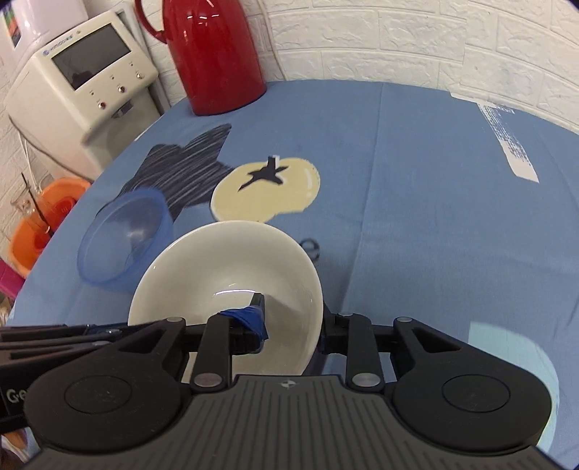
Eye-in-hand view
Could you work out the distance between the spot at (396, 63) and the white appliance at (83, 79)? Tell me briefly.

The distance is about 55.4 centimetres.

How far off is the spot at (441, 282) from whoever took this picture? Tell me briefly.

Around 16.7 centimetres.

How far do you reckon the red jug at (216, 54) is from the brick wall at (434, 43)? Tell me briefly.

The distance is about 33.3 centimetres.

Would you say the red jug at (216, 54) sits under 80 centimetres away from the camera?

yes

Could you check if the spot at (396, 63) is closer to the camera than 22 centimetres?

no

